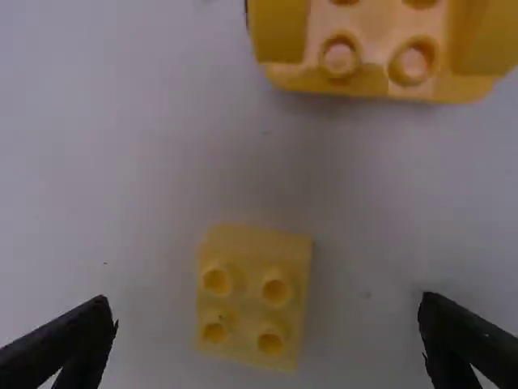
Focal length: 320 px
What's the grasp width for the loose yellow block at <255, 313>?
Around 3.1 cm across.
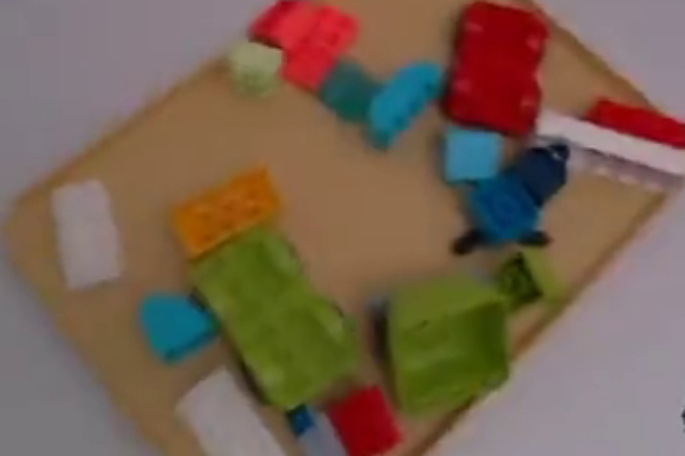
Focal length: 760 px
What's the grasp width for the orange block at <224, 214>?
Around 3.2 cm across.
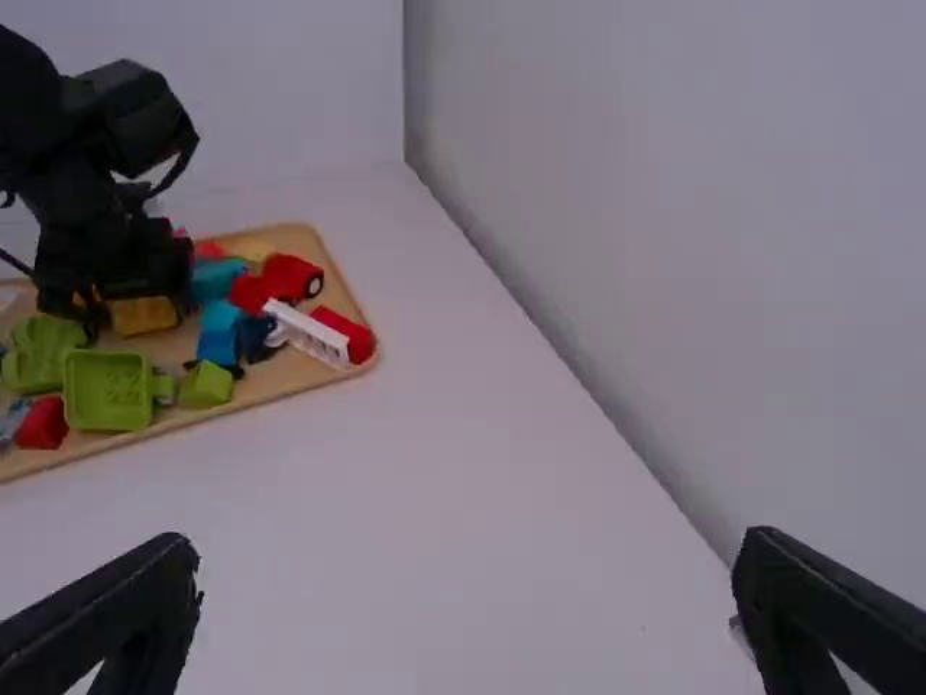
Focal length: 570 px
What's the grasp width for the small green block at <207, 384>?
Around 4.4 cm across.
